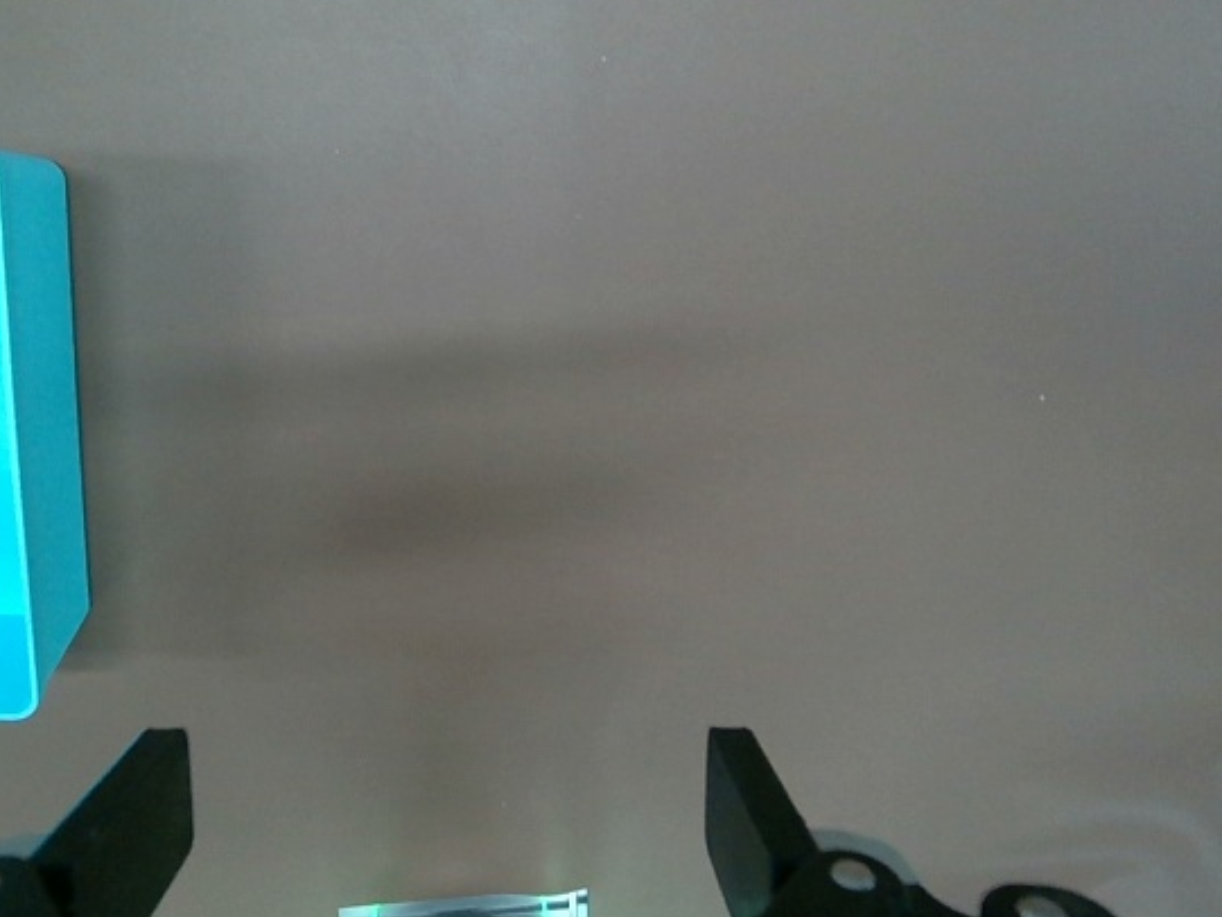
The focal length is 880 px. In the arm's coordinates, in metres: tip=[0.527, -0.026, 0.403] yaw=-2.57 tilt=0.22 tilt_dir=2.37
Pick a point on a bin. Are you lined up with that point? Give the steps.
Bin: pixel (41, 425)
Where the gripper would land: (455, 318)
Error right in the image ≈ -0.231 m
Error up in the image ≈ -0.039 m
Image right, in the arm's axes = (cos(yaw), sin(yaw)) = (cos(-2.57), sin(-2.57)) = (-0.841, -0.541)
Image up, in the arm's axes = (-sin(yaw), cos(yaw)) = (0.541, -0.841)
Move = error right · image right + error up · image up = -0.231 · (-0.841, -0.541) + (-0.039) · (0.541, -0.841) = (0.173, 0.158) m
Target = tip + move = (0.527, -0.026) + (0.173, 0.158) = (0.700, 0.132) m
Length of the move = √(0.173² + 0.158²) = 0.234 m
Lined up (within 0.02 m)? 0.234 ≥ 0.02, so no
